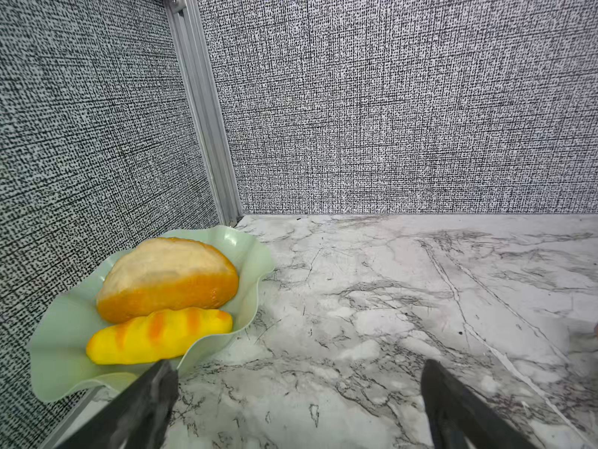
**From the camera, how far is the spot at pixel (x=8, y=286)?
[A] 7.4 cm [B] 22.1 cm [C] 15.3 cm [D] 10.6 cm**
[B]

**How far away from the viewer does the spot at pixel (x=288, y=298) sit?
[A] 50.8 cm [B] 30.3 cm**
[B]

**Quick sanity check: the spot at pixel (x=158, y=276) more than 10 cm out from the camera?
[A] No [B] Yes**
[B]

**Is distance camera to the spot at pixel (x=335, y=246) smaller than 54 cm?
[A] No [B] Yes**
[B]

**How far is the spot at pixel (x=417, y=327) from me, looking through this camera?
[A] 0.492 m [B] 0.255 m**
[B]

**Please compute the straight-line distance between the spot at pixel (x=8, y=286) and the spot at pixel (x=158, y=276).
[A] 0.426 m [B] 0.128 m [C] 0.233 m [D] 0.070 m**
[B]

